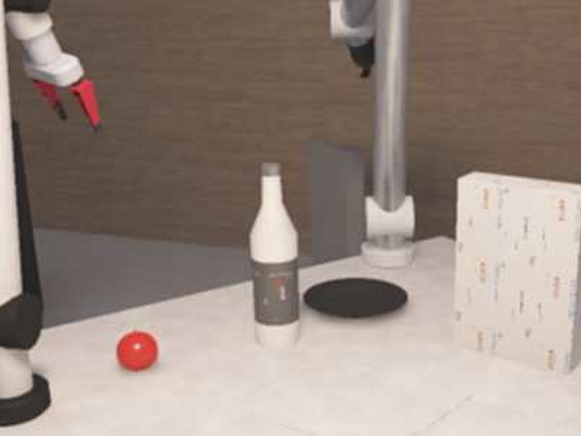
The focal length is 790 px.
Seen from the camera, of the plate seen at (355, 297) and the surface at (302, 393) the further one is the plate seen at (355, 297).
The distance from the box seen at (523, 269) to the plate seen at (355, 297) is 40 cm.
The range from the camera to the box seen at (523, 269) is 117 cm.
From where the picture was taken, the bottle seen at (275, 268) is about 125 cm away.
